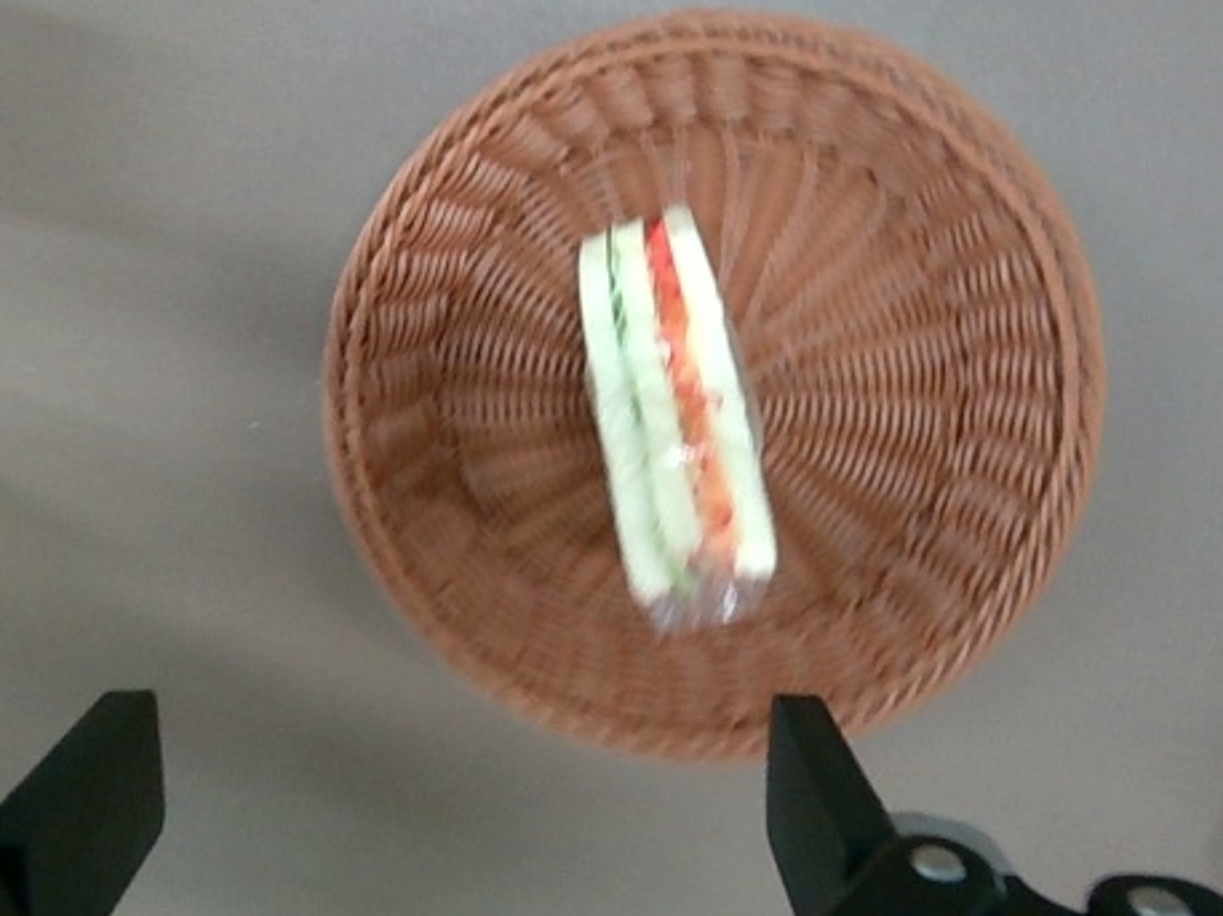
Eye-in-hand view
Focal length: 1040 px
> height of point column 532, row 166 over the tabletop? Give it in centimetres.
About 2.4 centimeters
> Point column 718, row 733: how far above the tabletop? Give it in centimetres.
About 5.3 centimeters
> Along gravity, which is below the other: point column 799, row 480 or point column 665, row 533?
Point column 799, row 480
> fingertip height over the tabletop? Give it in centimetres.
About 29.1 centimeters
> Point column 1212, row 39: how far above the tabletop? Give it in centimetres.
About 0.0 centimeters
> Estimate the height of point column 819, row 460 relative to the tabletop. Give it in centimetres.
About 1.8 centimeters
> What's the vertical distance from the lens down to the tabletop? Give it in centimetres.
About 43.9 centimeters
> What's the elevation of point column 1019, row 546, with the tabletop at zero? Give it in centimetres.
About 5.5 centimeters
